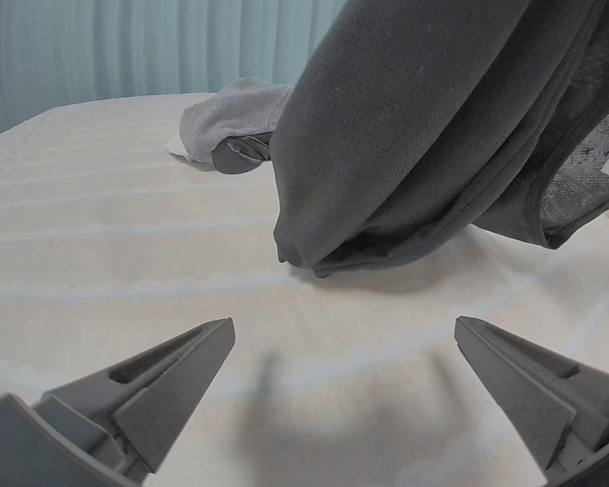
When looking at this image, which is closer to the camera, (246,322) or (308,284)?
(246,322)

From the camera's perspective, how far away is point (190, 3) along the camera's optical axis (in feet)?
2.919

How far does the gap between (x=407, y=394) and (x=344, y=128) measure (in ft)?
0.471

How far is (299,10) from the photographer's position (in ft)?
3.320

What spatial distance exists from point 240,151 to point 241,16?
1343 millimetres

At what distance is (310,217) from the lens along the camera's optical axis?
0.120 metres

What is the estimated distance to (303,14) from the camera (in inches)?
40.51

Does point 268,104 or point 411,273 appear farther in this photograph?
point 268,104

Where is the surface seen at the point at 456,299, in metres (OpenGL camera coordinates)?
(0.121, -0.049, -0.172)

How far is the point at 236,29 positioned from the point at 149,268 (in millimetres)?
1509

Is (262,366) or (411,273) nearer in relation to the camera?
(262,366)

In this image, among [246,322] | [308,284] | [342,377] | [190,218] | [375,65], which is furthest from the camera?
[190,218]

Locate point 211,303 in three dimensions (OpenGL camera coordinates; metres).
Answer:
(-0.065, -0.043, -0.169)

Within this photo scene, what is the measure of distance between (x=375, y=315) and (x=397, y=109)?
0.454 ft

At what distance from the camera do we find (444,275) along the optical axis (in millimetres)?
194

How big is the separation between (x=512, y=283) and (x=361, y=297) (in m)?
0.153

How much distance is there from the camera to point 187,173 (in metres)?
0.318

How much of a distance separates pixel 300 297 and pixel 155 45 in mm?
1664

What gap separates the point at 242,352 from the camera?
14.3cm

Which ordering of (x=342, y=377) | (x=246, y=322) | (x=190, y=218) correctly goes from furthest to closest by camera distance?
(x=190, y=218) > (x=246, y=322) > (x=342, y=377)

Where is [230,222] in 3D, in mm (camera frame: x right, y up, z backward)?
(-75, 20, -240)

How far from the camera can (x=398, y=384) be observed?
0.127 m

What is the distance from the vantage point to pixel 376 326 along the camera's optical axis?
159 mm
